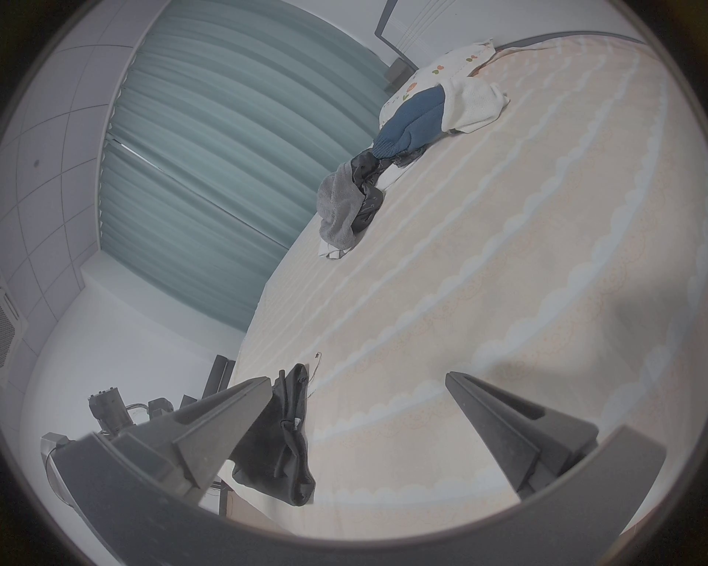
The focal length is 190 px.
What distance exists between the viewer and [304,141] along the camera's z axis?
118.3 centimetres

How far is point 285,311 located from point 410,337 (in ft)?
1.696

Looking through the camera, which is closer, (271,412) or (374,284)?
(374,284)

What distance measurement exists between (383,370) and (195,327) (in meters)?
2.873

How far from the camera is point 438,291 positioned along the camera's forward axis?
17.7 cm

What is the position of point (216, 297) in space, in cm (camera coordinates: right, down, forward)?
(-169.9, 16.5, 204.7)

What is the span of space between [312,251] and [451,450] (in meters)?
0.691

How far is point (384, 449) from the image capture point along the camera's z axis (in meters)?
0.133

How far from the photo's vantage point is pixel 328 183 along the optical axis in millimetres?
418

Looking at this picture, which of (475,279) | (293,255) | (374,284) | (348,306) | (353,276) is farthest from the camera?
(293,255)

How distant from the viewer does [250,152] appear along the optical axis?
1.177 metres

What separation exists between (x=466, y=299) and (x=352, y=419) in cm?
16.7

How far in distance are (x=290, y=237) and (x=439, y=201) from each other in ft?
5.305

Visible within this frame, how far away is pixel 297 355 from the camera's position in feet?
1.209

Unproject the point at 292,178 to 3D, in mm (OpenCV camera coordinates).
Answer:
(-482, -826, 1349)

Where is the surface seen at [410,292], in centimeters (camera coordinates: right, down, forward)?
(6.3, 1.0, 20.8)

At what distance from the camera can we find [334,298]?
35.5cm

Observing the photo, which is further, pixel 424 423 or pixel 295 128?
pixel 295 128

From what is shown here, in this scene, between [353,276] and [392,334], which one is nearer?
[392,334]

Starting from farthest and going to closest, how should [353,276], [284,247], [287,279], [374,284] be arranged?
[284,247], [287,279], [353,276], [374,284]

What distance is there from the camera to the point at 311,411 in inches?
9.51

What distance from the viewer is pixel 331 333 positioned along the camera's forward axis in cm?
30.2

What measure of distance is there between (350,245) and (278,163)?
133.8 centimetres
